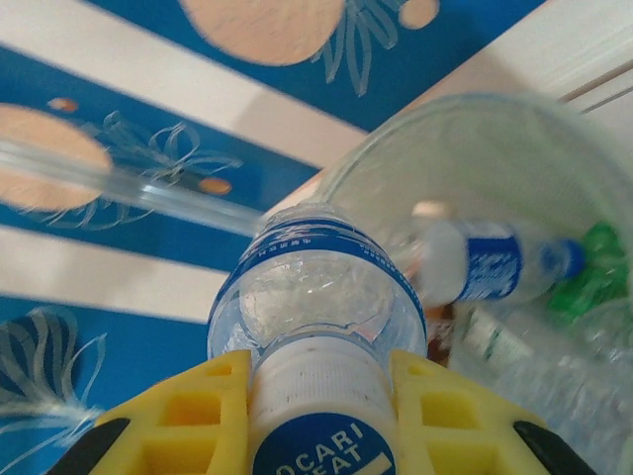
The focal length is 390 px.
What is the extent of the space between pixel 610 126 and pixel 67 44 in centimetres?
61.8

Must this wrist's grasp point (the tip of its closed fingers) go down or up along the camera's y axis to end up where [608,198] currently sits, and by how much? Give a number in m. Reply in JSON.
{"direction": "up", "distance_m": 0.048}

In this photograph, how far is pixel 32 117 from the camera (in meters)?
0.59

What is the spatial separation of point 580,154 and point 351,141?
0.46 metres

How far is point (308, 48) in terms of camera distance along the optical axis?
1.427 feet

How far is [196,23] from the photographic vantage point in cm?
41.4

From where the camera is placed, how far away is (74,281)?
0.68m

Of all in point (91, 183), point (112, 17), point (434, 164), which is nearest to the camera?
point (434, 164)

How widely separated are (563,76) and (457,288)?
356 millimetres

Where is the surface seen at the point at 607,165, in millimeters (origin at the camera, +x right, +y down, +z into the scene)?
(106, -26, 139)

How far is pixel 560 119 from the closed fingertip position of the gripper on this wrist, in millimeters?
143

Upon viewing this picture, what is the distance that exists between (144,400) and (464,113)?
208mm

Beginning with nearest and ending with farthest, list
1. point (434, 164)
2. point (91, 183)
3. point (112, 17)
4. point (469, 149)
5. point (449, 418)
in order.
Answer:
1. point (449, 418)
2. point (469, 149)
3. point (434, 164)
4. point (112, 17)
5. point (91, 183)

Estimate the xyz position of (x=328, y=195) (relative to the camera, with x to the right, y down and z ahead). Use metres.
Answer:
(0.011, -0.034, 0.311)

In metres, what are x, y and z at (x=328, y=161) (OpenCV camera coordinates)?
(0.024, -0.127, 0.652)

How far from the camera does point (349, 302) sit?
0.10 meters

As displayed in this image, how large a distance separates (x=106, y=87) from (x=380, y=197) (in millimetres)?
429

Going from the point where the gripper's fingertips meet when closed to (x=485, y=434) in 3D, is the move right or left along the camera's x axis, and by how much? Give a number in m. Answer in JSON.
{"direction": "right", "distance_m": 0.025}

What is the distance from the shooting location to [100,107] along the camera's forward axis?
559mm

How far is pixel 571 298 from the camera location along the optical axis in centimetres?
27.8

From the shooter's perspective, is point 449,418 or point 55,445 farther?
point 55,445

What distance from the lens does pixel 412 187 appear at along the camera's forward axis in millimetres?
302

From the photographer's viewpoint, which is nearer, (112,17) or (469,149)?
(469,149)

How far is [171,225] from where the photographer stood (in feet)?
2.61

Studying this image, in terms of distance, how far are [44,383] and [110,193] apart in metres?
0.35

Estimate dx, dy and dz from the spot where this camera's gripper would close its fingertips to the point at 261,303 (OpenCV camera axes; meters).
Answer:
(-0.016, -0.016, 0.011)

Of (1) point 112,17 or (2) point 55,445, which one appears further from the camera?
(2) point 55,445
